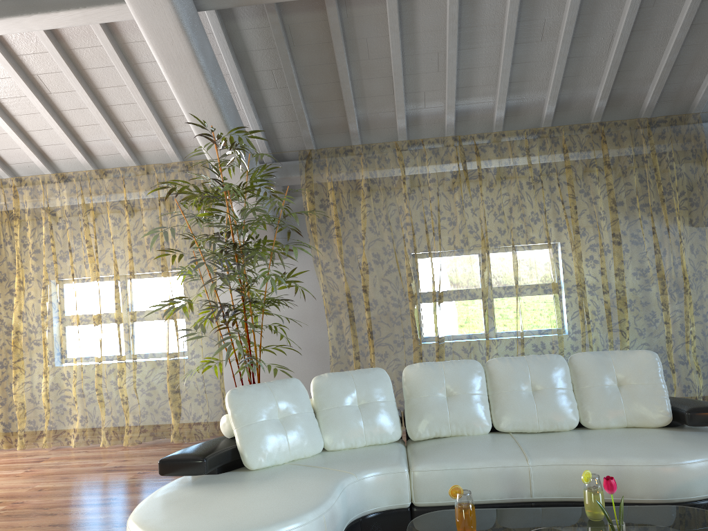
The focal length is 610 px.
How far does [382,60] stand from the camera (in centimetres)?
484

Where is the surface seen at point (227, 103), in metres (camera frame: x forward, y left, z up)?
(4.60, 0.95, 1.22)

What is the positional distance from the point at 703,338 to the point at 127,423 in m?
14.3

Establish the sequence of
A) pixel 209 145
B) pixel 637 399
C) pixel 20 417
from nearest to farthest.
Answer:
pixel 637 399
pixel 209 145
pixel 20 417

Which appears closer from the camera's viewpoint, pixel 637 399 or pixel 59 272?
pixel 637 399

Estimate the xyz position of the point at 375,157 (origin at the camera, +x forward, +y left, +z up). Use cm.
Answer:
(1173, -42, 207)

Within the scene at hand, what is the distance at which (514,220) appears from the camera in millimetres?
10971

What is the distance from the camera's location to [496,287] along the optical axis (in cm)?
1097

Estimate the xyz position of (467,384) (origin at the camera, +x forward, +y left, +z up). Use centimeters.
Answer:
(349, -65, -67)

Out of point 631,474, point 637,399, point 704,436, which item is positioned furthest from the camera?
point 637,399

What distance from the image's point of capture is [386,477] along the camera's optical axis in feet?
9.83

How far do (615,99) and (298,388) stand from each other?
3.81 meters

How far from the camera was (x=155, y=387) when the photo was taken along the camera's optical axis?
1308cm

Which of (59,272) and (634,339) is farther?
(59,272)

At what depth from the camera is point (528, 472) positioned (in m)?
2.96

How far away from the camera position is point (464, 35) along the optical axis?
4.65 meters

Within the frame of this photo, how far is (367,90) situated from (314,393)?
2.76 meters

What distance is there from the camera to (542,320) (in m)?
10.6

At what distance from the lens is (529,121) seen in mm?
5495

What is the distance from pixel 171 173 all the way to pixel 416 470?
11.2 metres

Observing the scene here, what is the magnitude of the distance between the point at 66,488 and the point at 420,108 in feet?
13.3

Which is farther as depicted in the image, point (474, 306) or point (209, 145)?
point (474, 306)

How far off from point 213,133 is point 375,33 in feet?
4.77
